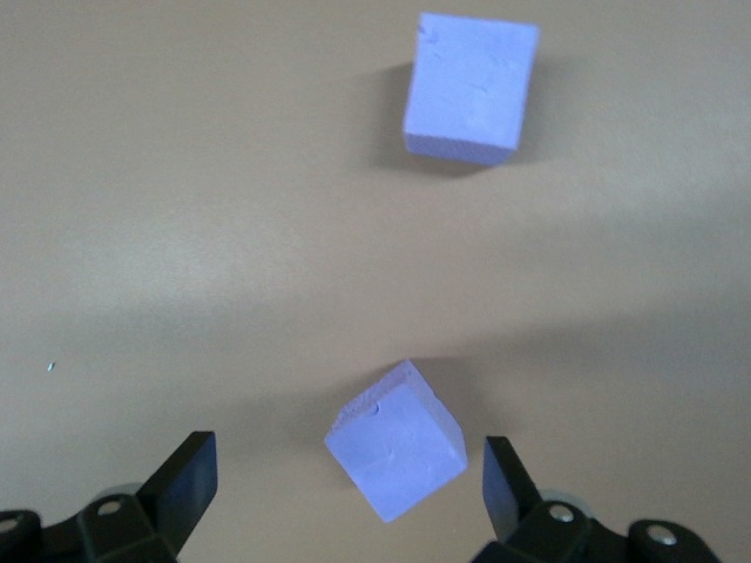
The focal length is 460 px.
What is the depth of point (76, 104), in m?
0.317
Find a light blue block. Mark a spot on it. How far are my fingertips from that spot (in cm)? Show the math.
Where the fingertips would meet: at (350, 458), depth ≈ 16.4 cm
Light blue block: at (473, 63), depth ≈ 23.1 cm
Forward = object depth - fingertip depth = 23.1 - 16.4 = 6.7 cm
Right of the fingertips ≈ 5.8 cm
Down from the fingertips ≈ -17.6 cm
Distance = sqrt(forward^2 + right^2 + down^2) = sqrt(6.7^2 + 5.8^2 + (-17.6)^2) = 19.7 cm
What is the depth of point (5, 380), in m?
0.340
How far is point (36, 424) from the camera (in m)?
0.340
